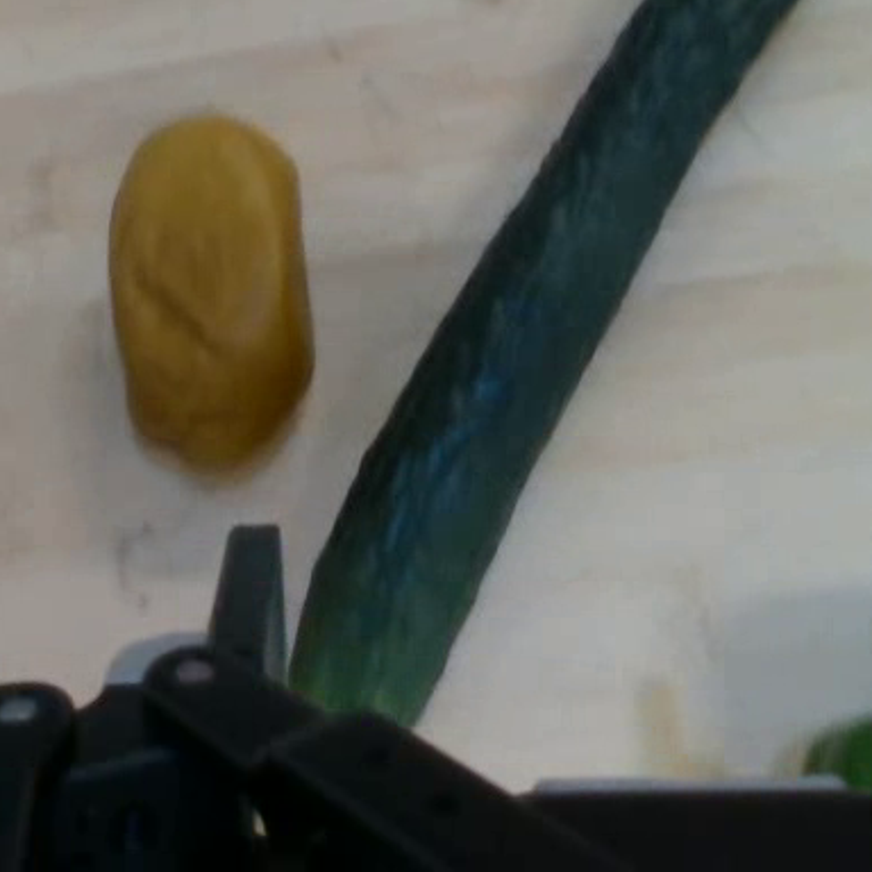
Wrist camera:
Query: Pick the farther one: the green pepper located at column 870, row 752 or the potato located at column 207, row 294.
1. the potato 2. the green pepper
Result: 1. the potato
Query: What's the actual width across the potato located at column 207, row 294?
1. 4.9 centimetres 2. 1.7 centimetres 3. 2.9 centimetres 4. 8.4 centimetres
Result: 1. 4.9 centimetres
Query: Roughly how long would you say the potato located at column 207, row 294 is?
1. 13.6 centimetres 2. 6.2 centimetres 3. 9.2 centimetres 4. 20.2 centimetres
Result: 3. 9.2 centimetres
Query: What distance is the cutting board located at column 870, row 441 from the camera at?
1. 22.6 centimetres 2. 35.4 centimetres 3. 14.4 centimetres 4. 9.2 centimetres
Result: 2. 35.4 centimetres
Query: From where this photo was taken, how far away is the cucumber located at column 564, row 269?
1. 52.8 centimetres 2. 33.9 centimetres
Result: 2. 33.9 centimetres
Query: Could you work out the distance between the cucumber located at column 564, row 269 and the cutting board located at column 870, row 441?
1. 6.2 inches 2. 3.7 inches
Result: 2. 3.7 inches
